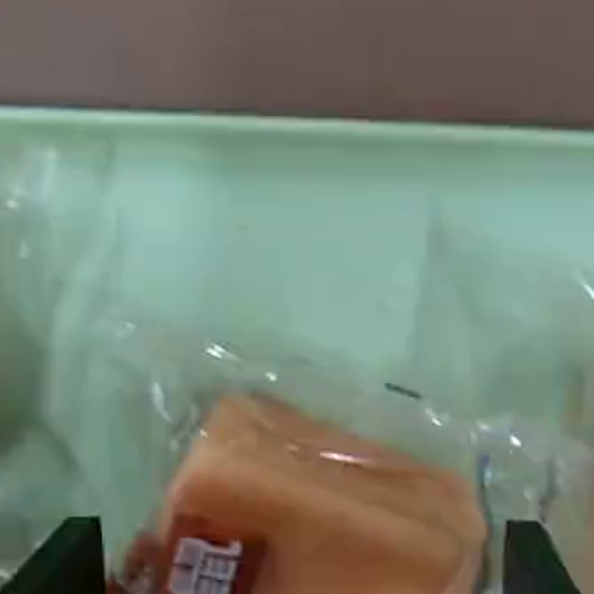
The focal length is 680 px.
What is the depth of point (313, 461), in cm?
14.8
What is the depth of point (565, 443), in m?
0.18
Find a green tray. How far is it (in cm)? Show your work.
Pixel: (248, 227)
Edge pixels: (336, 354), (346, 123)
Size in pixels = √((346 − 336)² + (354 − 123)²) = 231 px
True size ≈ 5.9 cm
Depth = focal length × true size / size in pixels = 680 × 5.9 / 231 = 17.4 cm
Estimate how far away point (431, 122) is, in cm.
17.3
